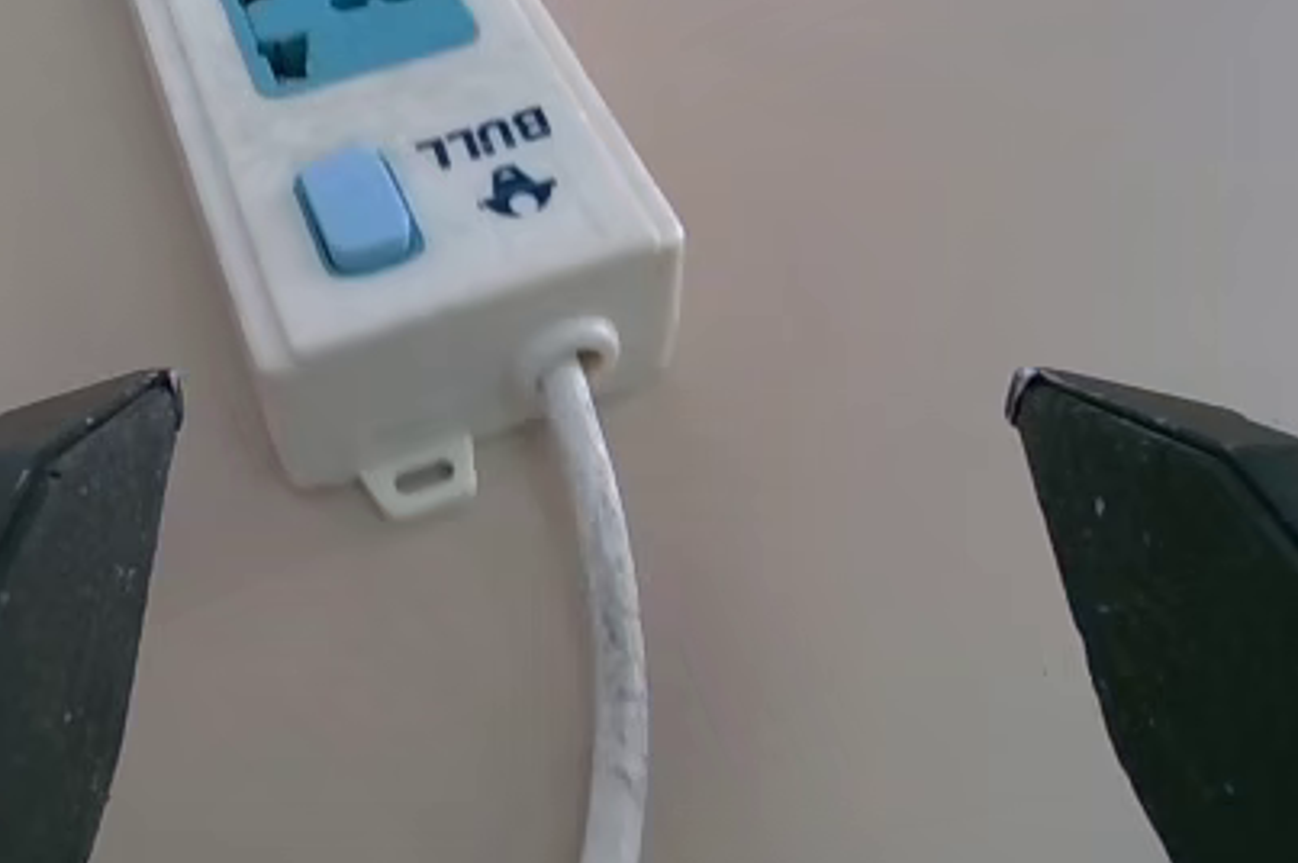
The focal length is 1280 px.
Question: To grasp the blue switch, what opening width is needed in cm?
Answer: 1.1 cm

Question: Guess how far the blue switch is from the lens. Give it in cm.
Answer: 14.9 cm

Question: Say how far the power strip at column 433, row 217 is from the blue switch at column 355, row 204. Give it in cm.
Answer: 0.9 cm

